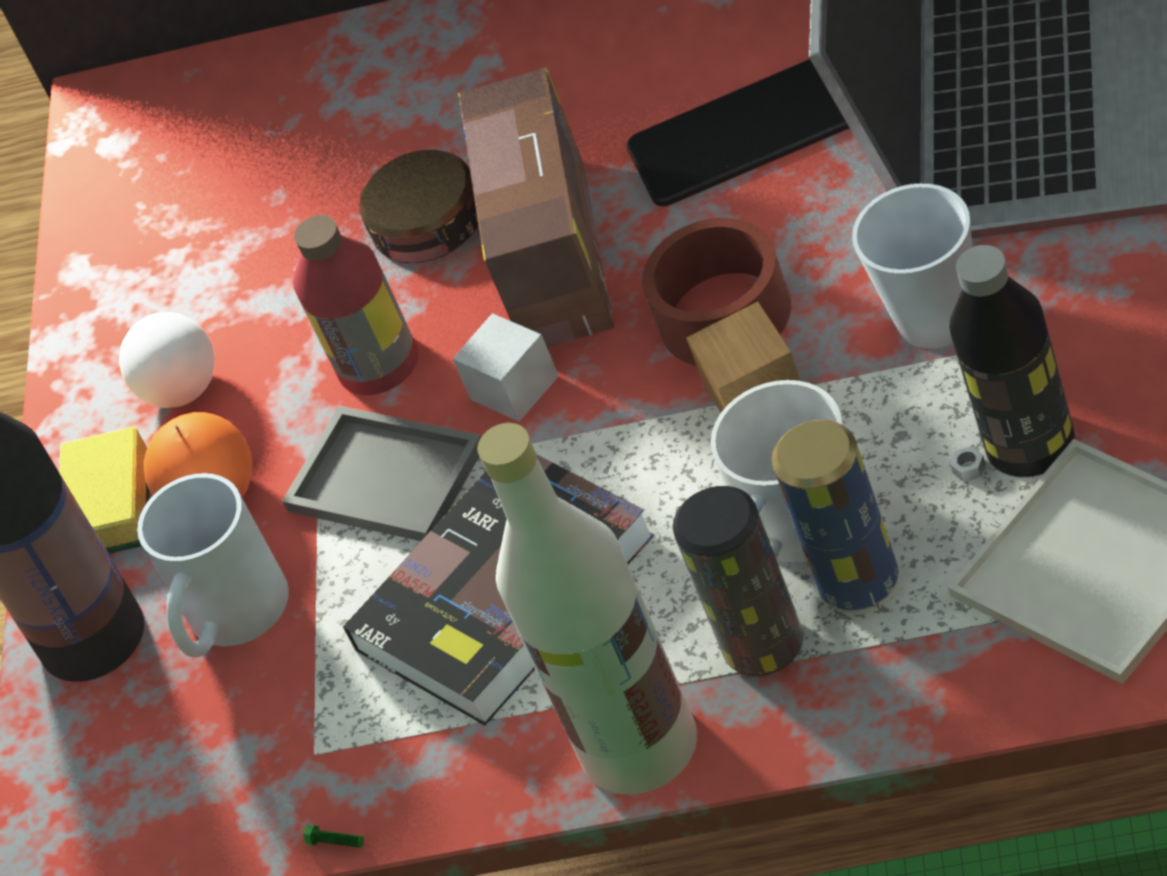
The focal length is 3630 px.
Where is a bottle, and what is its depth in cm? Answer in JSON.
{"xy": [1008, 367], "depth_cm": 223.7}
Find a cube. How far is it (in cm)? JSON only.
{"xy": [741, 355], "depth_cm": 237.7}
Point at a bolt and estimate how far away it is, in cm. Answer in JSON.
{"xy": [331, 837], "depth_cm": 227.4}
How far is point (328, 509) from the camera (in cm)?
244.6
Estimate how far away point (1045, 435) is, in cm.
229.1
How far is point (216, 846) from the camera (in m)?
2.306
